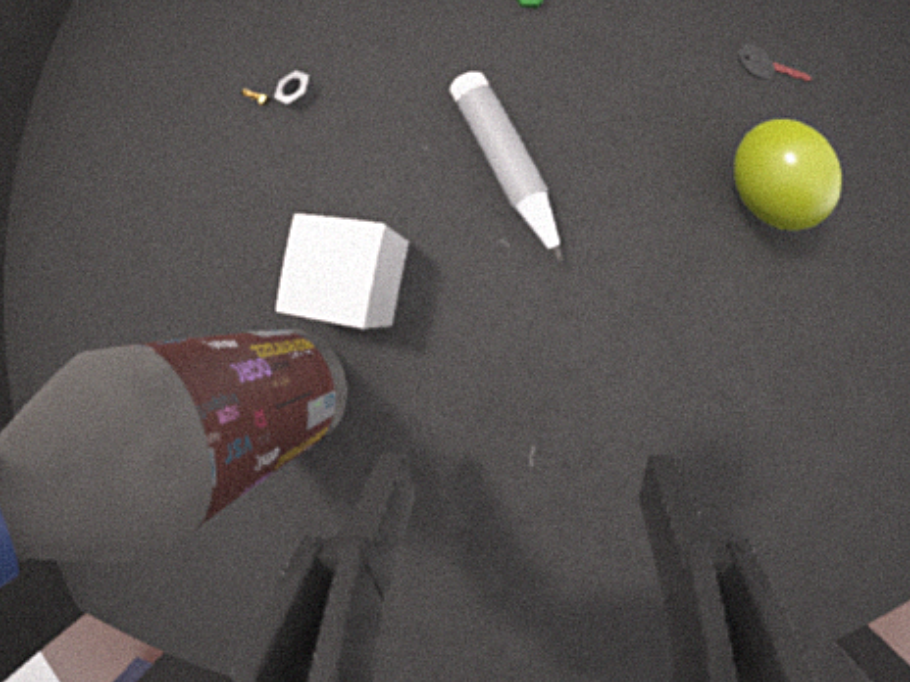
Aiming the tool tip at the key without moving forward requires fourteen centimetres right and nineteen centimetres up.
Seen from the wrist camera, the bolt is offset from the fingertips by sixteen centimetres left.
Lining my fingers up with the nut takes a sideways move of thirteen centimetres left.
The ball is positioned to the gripper's right.
Distance from the fingertips to the cube at (342, 271): eleven centimetres.
